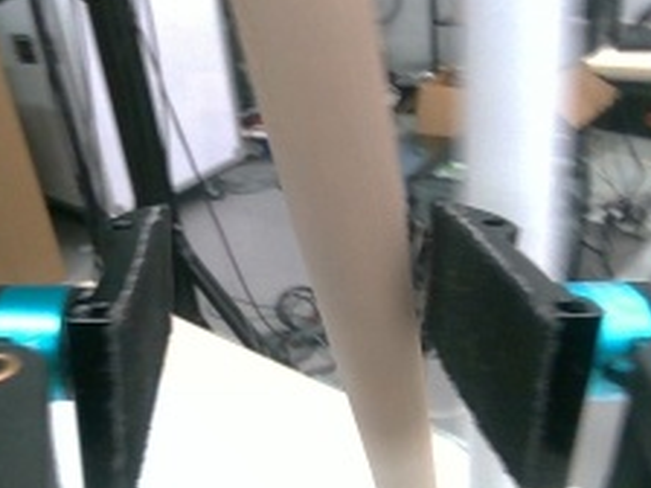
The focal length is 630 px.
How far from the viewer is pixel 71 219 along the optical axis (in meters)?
2.426

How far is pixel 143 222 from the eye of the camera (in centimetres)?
9.5

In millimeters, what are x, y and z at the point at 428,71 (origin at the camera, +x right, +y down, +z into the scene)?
(519, -894, 3349)

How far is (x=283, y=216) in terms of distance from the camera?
2.435m

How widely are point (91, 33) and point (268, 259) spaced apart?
0.995 metres

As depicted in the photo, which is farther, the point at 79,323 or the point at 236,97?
the point at 236,97

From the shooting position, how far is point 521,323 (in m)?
0.082

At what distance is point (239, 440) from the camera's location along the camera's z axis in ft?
1.738

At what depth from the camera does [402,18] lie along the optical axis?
3.325m

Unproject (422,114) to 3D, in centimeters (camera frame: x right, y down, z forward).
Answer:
(41.1, -56.2, 281.7)

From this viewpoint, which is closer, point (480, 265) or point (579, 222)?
point (480, 265)

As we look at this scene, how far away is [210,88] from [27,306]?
2.573 metres

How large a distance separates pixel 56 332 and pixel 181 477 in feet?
1.531

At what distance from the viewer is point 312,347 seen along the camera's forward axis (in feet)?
5.463

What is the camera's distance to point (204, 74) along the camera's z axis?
2.489 m

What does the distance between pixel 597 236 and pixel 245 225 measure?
3.846ft

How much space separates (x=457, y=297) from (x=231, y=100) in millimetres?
2645

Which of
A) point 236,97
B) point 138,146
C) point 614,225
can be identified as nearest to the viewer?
point 138,146

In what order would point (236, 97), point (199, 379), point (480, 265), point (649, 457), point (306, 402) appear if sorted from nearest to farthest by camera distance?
point (649, 457), point (480, 265), point (306, 402), point (199, 379), point (236, 97)

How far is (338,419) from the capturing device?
0.546m

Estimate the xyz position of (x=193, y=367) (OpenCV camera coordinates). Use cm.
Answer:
(-13.3, 12.4, 62.2)

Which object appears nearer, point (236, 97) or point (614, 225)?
point (614, 225)

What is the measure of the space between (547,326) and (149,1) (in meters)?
2.387
